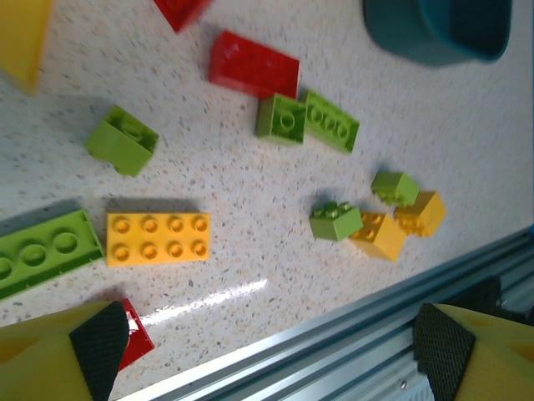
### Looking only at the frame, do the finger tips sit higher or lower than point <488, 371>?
higher

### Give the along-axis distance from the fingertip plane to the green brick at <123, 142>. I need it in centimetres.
10.1

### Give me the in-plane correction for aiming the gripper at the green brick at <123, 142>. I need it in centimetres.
left 8.1 / up 2.1

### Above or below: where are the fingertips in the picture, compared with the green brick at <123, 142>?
below

